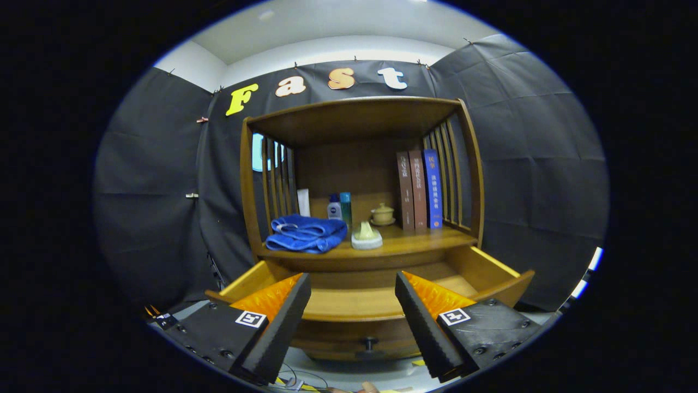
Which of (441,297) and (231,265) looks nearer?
(441,297)

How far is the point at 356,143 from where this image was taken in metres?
0.685

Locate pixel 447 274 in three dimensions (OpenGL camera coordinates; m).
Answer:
(0.250, -0.216, -0.391)

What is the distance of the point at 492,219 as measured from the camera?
766 millimetres

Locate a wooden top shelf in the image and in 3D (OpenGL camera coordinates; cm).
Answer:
[354,112], at (0.4, 26.3, -39.5)

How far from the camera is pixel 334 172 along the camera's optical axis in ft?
2.307

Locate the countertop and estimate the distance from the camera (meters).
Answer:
(420, 243), 0.392 meters

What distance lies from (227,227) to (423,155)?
132.3cm

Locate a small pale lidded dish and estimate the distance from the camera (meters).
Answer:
[366, 237], 0.404 meters

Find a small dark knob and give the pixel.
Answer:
(369, 343)

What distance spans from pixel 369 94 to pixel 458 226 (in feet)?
3.624

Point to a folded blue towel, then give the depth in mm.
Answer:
(305, 233), 424 mm

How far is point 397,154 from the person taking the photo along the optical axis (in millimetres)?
522

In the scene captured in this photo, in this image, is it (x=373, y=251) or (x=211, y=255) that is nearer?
(x=373, y=251)

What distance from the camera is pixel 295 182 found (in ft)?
2.246

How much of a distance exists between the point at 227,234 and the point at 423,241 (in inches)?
51.36

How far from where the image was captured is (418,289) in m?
0.104

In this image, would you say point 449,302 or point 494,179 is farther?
point 494,179

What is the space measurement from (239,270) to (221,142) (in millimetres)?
1125

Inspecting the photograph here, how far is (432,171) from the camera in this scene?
49.4 centimetres

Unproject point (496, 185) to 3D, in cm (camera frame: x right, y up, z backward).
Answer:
(77.1, 11.1, -72.7)

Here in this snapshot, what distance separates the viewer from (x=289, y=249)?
1.297 ft

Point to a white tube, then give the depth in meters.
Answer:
[303,202], 0.643 meters
